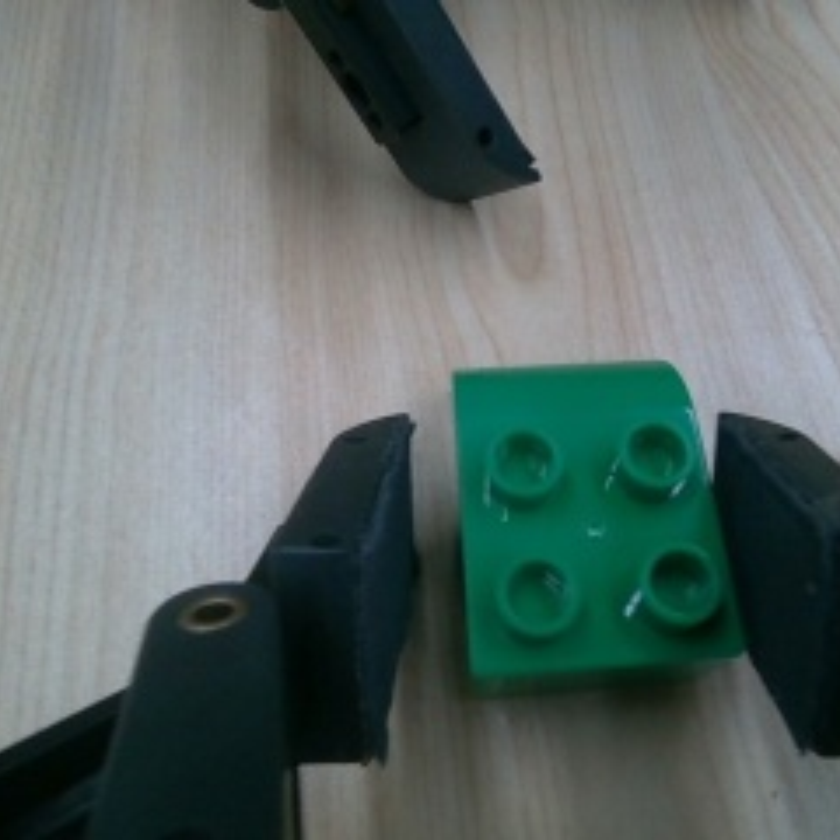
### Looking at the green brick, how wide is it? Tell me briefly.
To fit around the green brick, the fingers should spread 0.028 meters.

